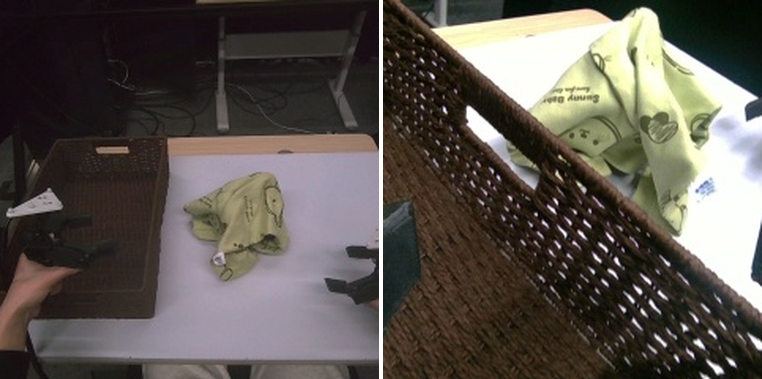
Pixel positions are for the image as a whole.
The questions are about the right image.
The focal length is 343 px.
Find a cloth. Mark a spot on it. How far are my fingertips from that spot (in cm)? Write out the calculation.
Where the fingertips would meet: at (586, 209), depth: about 11.2 cm
Cloth: at (631, 101), depth: about 28.7 cm
Ahead = object depth - fingertip depth = 28.7 - 11.2 = 17.5 cm
Right of the fingertips: about 5.5 cm
Down from the fingertips: about -8.0 cm
Distance = sqrt(ahead^2 + right^2 + down^2) = sqrt(17.5^2 + 5.5^2 + (-8.0)^2) = 20.0 cm
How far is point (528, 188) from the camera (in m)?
0.227
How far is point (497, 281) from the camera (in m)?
0.249
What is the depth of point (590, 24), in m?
0.685
